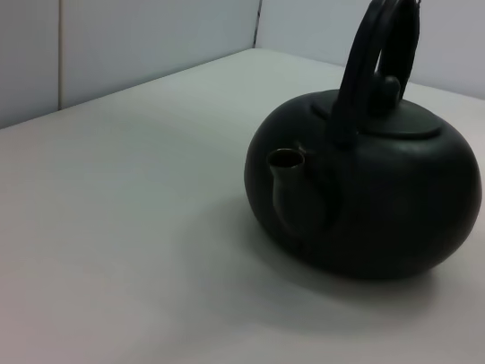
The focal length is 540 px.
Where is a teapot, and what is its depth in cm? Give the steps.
Position in the image: (368, 194)
Opposite edges: (316, 92), (470, 230)
Apparent size = sqrt((470 - 316)^2 + (230 - 92)^2) = 207 px
Physical size: about 11.3 cm
Distance from the camera = focal length * physical size / apparent size = 540 * 11.3 / 207 = 29.5 cm
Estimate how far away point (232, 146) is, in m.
0.473
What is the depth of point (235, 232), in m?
0.344
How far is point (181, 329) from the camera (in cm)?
26.1
